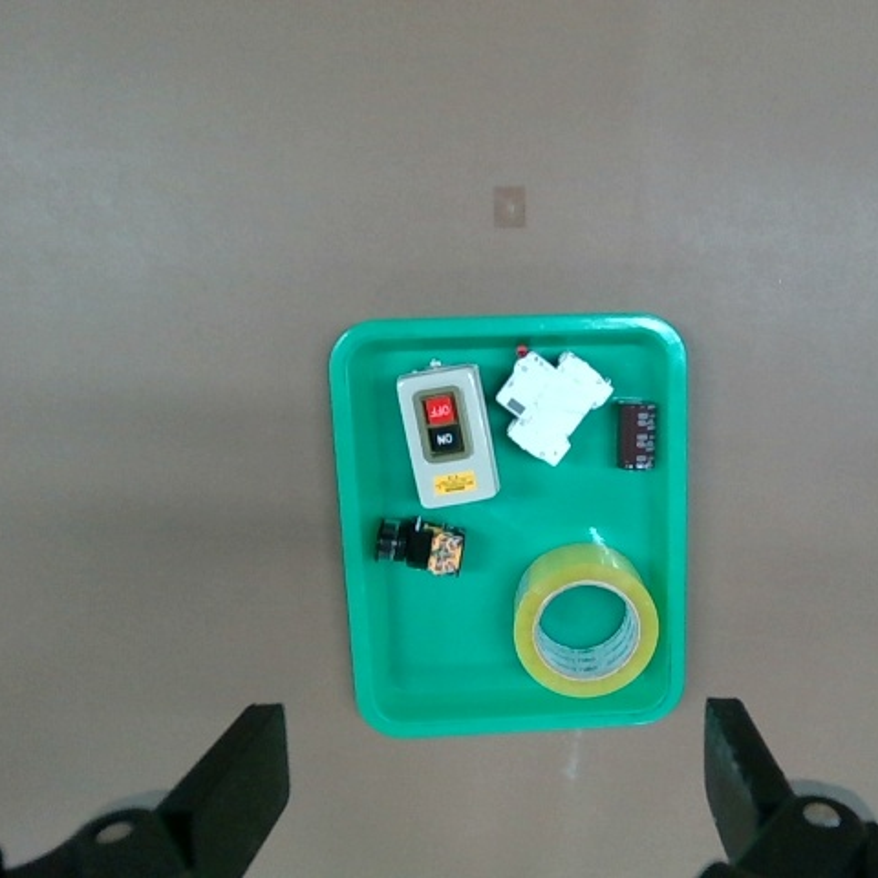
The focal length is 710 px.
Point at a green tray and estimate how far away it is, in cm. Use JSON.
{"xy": [438, 668], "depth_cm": 59.2}
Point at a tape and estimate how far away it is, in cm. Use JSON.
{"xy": [580, 672], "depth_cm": 55.7}
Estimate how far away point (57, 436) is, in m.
0.54
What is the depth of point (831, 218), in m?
0.54
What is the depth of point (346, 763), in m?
0.60
